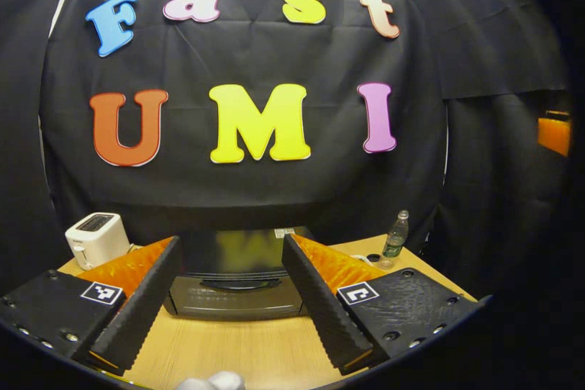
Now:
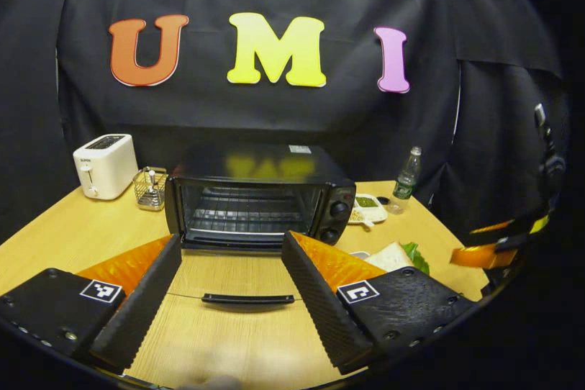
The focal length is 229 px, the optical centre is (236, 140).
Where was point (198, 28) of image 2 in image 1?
[179, 104]
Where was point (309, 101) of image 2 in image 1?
[294, 174]
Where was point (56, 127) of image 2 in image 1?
[46, 198]
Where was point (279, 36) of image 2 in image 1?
[260, 109]
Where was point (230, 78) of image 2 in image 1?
[214, 158]
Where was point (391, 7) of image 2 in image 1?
[374, 56]
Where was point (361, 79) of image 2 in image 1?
[346, 144]
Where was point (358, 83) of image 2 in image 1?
[344, 149]
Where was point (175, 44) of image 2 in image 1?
[157, 123]
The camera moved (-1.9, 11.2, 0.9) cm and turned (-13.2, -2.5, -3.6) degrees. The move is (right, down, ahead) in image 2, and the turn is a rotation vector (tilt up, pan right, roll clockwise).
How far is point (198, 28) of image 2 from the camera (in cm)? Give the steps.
Same point in image 1: (179, 104)
Lens distortion: too large to triangulate
Estimated depth ≈ 65.2 cm
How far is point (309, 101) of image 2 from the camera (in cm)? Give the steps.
Same point in image 1: (294, 174)
Lens distortion: too large to triangulate
Estimated depth ≈ 71.1 cm
